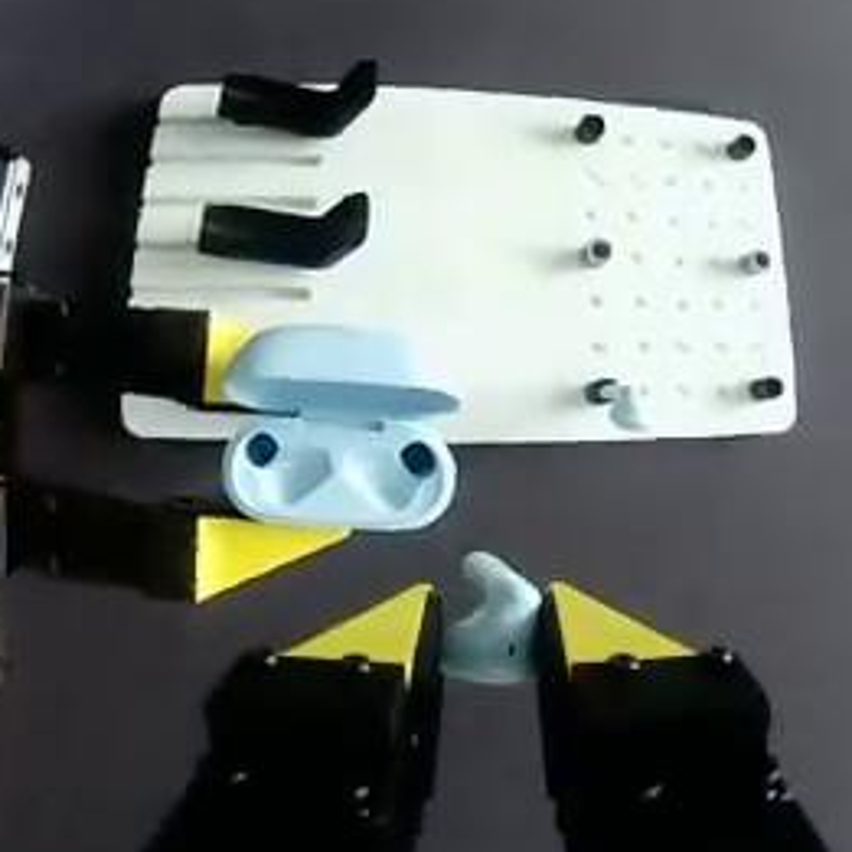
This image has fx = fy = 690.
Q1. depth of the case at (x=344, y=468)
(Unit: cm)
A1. 14.1

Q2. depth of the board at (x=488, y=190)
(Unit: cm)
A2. 29.6

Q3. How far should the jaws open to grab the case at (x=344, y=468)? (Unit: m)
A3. 0.040

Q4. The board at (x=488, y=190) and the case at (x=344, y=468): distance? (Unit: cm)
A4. 18.3

